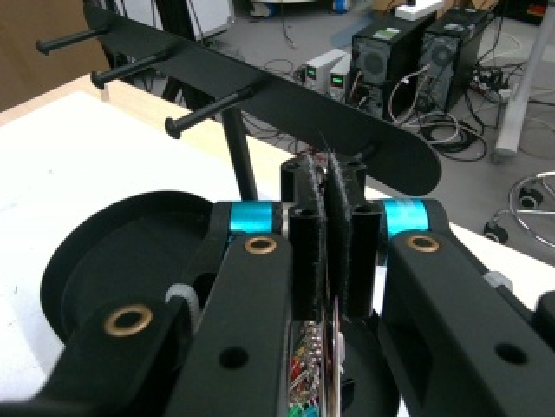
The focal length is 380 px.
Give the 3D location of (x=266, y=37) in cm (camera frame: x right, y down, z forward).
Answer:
(-6.7, -105.4, 232.1)

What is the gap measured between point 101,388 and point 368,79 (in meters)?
1.54

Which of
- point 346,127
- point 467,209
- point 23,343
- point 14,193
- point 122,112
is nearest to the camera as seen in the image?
point 346,127

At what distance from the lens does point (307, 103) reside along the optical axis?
15.0 cm

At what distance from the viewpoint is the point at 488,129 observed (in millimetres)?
1484

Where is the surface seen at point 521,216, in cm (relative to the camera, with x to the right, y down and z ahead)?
(75.4, 2.4, 113.5)

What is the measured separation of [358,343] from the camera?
26.2 centimetres

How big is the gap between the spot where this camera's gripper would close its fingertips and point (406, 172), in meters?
0.04

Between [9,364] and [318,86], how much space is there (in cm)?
161.4

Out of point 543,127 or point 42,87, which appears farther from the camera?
point 42,87

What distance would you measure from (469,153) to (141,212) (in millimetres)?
1346

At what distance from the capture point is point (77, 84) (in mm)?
657

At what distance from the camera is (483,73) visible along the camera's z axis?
1.67m

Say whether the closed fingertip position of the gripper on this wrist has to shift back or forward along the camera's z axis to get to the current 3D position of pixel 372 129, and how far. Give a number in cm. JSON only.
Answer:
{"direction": "forward", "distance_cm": 2.1}

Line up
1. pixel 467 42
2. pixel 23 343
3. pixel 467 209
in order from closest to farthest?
1. pixel 23 343
2. pixel 467 209
3. pixel 467 42

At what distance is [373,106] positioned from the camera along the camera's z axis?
1506mm

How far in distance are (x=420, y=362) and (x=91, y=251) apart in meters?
0.34

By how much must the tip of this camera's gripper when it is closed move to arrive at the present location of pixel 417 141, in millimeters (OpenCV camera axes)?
(34, -28, 10)

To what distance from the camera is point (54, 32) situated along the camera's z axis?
1.62 metres

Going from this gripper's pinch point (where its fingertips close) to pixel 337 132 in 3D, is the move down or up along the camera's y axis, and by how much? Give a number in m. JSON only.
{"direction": "up", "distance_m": 0.035}

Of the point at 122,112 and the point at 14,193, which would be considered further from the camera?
the point at 122,112

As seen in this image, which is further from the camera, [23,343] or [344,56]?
[344,56]

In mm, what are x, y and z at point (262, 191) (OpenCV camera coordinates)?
(-15, -17, 397)

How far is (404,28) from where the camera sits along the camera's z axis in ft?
4.50

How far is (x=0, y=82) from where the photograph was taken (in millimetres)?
1581

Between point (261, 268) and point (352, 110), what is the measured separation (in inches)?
3.45

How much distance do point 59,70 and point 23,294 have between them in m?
1.72
